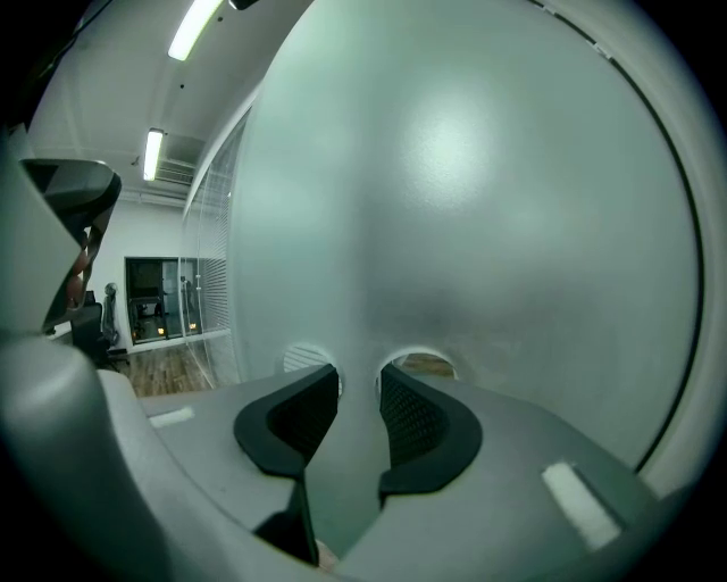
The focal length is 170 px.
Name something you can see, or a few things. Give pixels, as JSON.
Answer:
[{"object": "frosted glass door", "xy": [454, 205]}]

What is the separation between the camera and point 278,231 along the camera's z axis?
6.14 inches

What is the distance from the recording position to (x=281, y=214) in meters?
0.154

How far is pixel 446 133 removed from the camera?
0.109m
